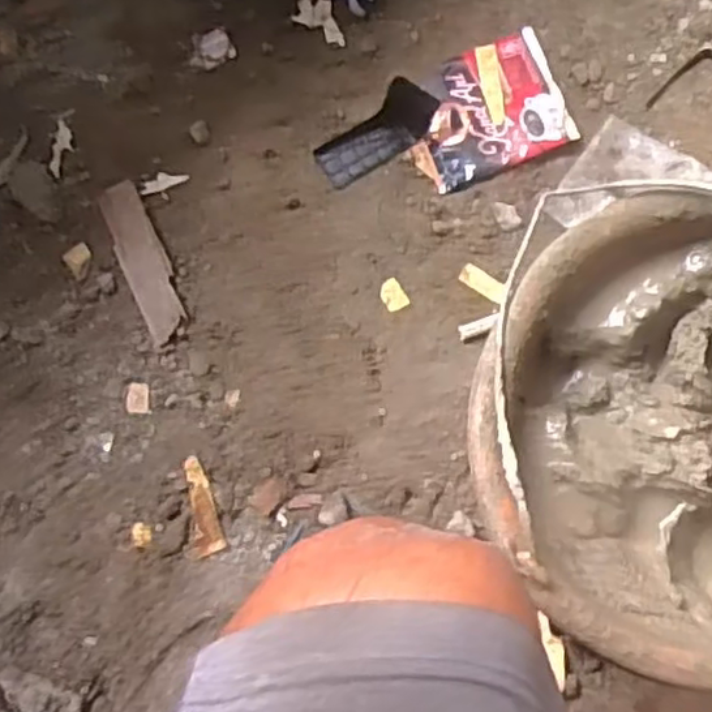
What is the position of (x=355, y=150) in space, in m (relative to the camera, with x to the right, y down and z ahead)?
(0.002, -0.152, 0.632)

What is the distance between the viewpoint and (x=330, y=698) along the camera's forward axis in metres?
0.26

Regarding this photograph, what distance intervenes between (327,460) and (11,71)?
39.8 centimetres

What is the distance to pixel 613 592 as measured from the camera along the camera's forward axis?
439mm

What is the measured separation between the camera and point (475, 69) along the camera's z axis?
2.039 ft

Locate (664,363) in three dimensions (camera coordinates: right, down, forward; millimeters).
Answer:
(180, 4, 476)

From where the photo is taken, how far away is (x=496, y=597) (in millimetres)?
283

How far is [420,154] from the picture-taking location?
627mm

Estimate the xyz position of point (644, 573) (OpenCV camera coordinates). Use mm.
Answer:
(157, 117, 444)

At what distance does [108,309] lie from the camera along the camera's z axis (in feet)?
2.10

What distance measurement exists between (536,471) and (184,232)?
0.32 meters

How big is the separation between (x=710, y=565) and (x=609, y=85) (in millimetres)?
353

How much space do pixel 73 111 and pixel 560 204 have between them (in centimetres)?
37.8

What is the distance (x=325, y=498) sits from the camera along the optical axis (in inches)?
24.06

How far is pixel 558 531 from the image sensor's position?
1.498 feet

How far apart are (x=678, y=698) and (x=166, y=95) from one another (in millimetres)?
575

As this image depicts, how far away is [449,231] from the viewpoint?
2.023ft

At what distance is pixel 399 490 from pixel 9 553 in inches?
10.89

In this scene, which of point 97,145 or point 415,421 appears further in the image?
point 97,145
